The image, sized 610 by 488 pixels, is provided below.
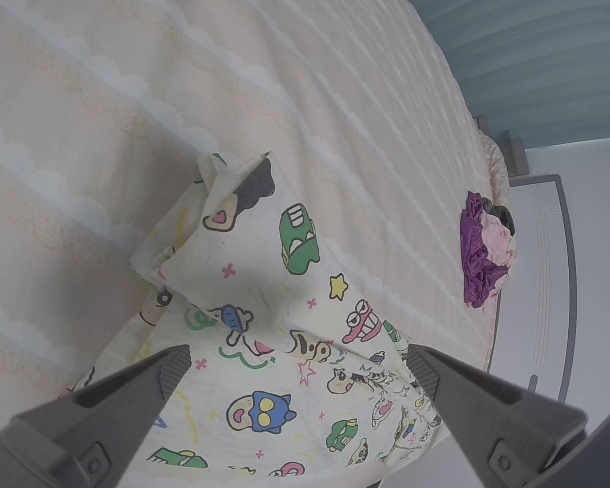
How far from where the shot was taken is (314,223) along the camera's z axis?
0.199m

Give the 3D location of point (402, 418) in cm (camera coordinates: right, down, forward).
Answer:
(15.2, 26.9, 29.1)

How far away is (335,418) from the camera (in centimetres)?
19.8

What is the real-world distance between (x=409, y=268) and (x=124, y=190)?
1.091 ft

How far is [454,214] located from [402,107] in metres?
0.289

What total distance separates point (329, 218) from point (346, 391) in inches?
6.57

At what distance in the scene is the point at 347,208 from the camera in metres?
0.226

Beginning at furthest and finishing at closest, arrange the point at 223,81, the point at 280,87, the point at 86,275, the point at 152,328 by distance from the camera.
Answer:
1. the point at 280,87
2. the point at 223,81
3. the point at 152,328
4. the point at 86,275

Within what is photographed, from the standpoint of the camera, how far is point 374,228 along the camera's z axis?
0.841 feet

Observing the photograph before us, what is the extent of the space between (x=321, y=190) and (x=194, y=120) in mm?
119

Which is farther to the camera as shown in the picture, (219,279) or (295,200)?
(295,200)

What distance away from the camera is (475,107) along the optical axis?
1175 mm

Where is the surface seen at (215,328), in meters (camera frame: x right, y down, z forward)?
(-0.056, 0.053, 0.133)

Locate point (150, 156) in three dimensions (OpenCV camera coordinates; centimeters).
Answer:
(-9.1, -5.2, 11.5)

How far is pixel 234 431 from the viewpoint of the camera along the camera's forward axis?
13.3 cm

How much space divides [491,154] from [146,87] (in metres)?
1.471

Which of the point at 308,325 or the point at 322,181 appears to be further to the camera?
the point at 322,181

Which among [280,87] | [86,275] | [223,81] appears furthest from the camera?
[280,87]

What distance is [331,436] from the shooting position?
0.195 m

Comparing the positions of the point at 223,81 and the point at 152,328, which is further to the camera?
the point at 223,81

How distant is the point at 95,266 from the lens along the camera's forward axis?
0.096 meters

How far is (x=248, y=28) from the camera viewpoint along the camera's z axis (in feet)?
0.511

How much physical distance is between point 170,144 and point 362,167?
19.4cm
